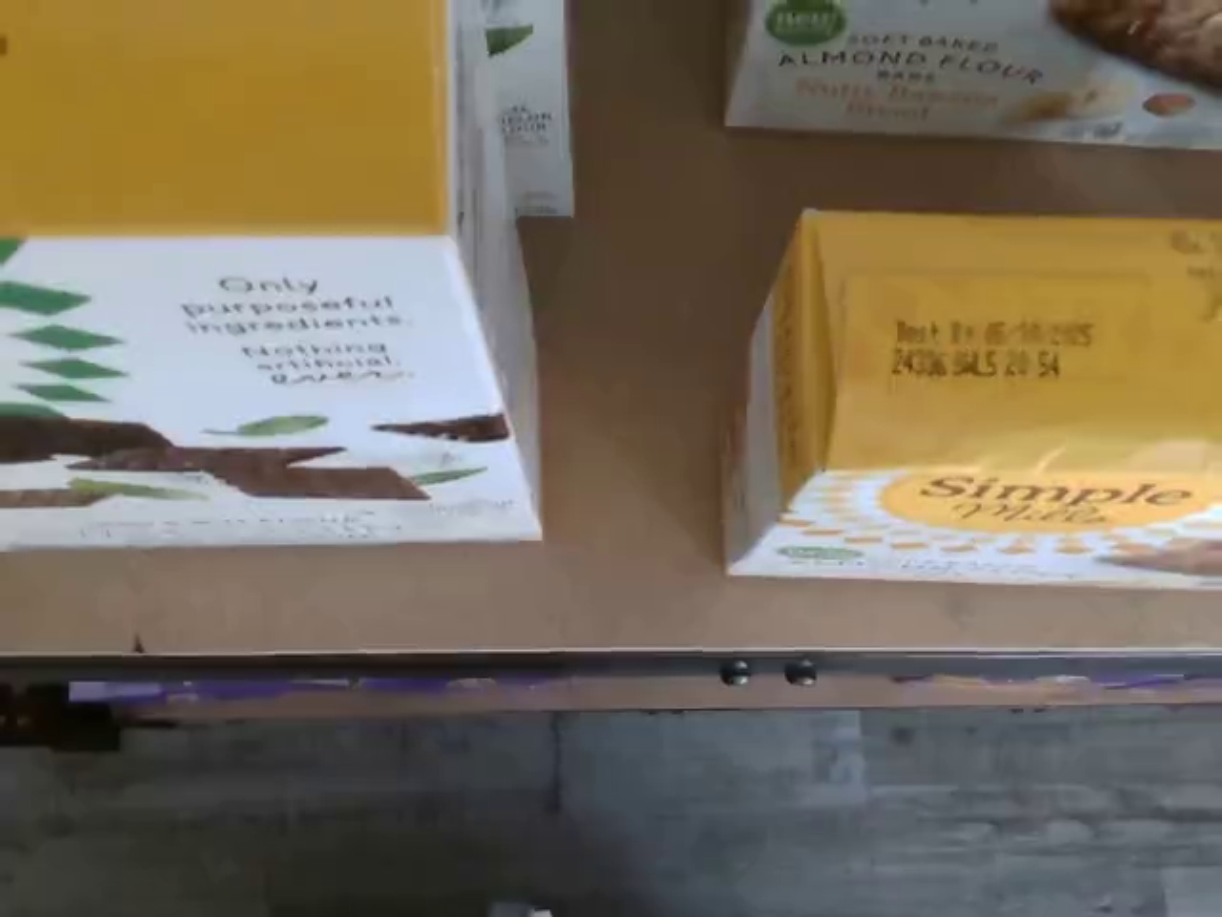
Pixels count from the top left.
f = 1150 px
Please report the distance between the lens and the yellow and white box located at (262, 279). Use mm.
126 millimetres
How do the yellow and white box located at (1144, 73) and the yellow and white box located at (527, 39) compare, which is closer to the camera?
the yellow and white box located at (527, 39)
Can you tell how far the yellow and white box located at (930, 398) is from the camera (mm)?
179 millimetres
